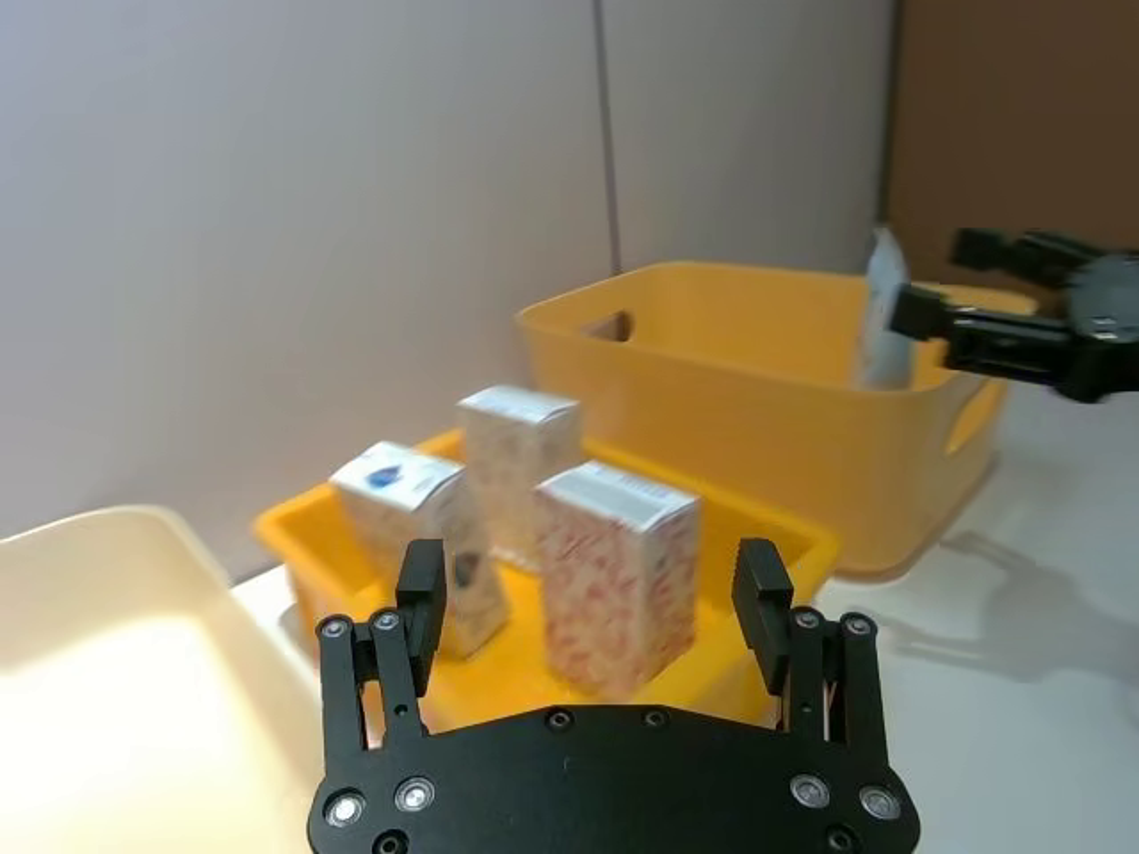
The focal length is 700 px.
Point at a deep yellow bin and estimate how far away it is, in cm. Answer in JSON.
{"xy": [714, 369], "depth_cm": 38.8}
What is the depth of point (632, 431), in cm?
46.8
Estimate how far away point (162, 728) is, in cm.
32.9
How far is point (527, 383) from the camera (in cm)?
56.1
